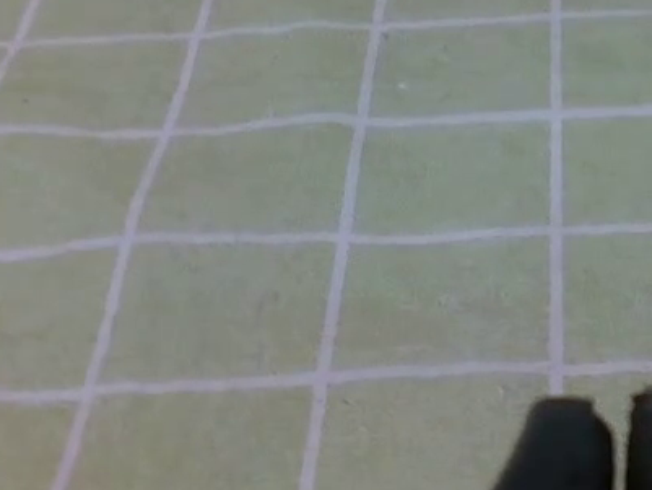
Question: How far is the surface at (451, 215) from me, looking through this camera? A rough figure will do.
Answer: 13 inches.

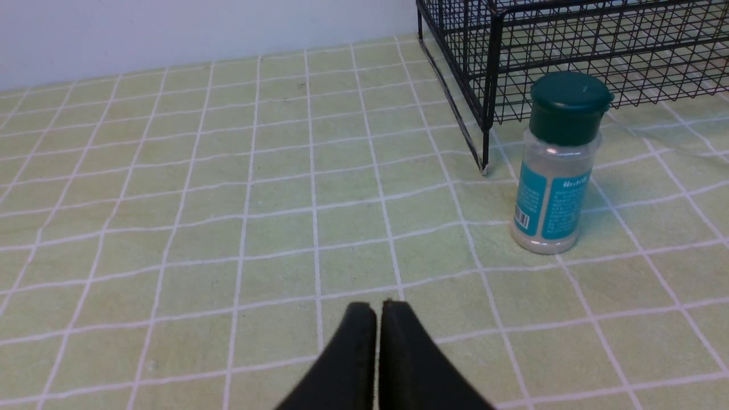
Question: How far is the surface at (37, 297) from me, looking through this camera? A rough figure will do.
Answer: 12 inches.

